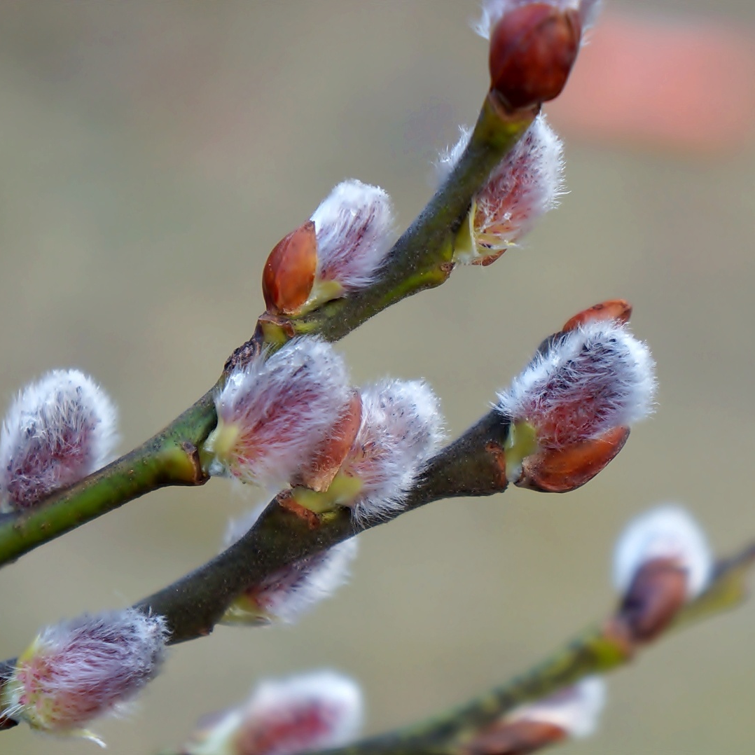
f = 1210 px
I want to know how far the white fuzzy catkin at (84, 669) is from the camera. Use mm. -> I'd say 109mm.
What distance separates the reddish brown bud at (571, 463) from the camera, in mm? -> It's about 107mm away.
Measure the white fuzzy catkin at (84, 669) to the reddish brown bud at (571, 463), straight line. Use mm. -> About 47mm, straight-line.
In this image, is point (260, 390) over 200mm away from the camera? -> No.
